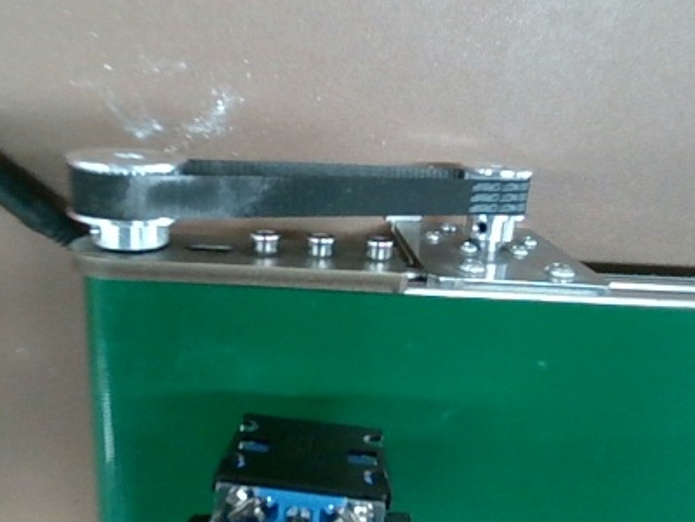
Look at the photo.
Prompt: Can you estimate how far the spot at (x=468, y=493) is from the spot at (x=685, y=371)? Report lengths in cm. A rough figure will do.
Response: about 7 centimetres

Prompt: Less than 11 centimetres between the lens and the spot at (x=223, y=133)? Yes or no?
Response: no

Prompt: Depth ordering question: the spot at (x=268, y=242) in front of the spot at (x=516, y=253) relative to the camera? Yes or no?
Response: yes

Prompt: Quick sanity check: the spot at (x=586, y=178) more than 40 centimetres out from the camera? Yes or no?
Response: no

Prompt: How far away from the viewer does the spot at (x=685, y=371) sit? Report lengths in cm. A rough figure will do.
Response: about 18 centimetres

